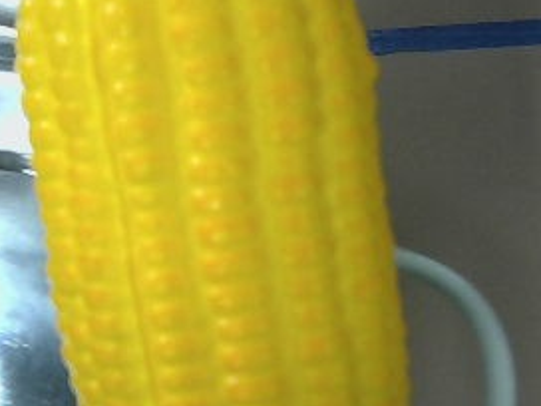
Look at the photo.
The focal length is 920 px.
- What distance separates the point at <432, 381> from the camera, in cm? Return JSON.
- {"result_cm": 36.5}
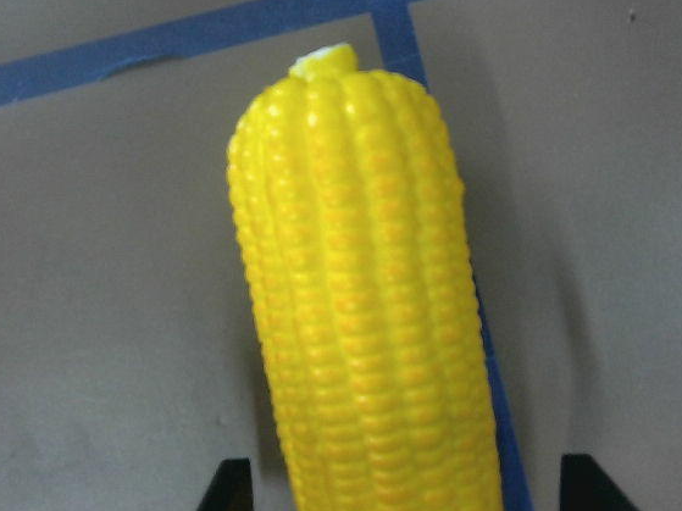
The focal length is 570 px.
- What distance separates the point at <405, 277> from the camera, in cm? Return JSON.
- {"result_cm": 10.5}
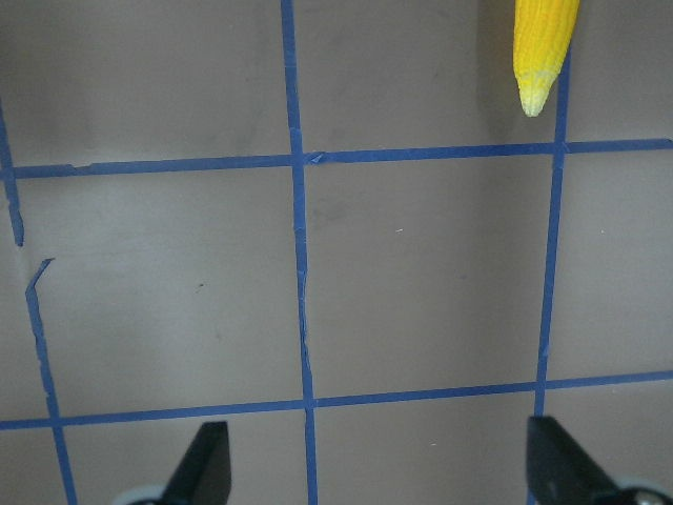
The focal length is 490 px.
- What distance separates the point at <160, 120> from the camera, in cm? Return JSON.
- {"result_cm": 41.0}
